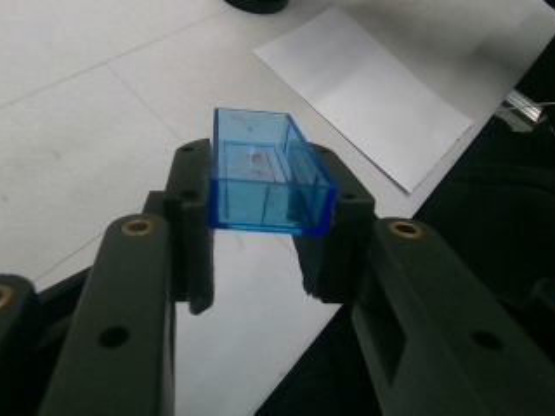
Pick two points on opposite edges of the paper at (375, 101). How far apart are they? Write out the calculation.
Real span ≈ 14.3 cm
Opposite edges: (295, 32), (439, 156)
Apparent span = √((439 - 295)² + (156 - 32)²) = 190 px
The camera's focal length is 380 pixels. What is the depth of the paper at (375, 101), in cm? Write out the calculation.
Depth = focal length × real span / apparent span = 380 × 14.3 / 190 = 28.6 cm
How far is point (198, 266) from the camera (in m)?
0.090
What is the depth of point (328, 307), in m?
0.194
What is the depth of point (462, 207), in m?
0.257
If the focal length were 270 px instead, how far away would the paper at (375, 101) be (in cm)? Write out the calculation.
Depth = focal length × real span / apparent span = 270 × 14.3 / 190 = 20.3 cm
